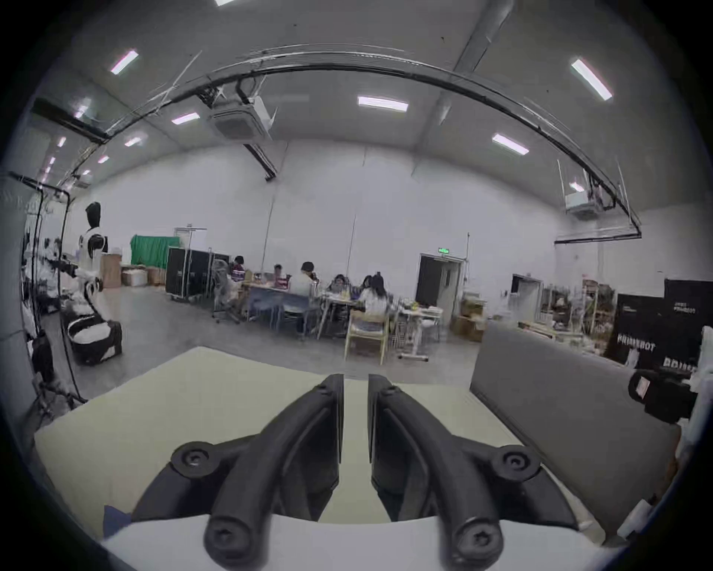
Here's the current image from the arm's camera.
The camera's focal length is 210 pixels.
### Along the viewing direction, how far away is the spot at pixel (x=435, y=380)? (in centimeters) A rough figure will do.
248

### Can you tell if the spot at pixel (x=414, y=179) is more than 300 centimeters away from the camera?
Yes

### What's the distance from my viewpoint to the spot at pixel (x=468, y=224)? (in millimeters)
5983

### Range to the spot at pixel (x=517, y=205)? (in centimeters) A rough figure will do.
597

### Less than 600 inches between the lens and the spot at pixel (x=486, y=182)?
Yes

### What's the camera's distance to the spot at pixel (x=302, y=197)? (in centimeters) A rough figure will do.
580

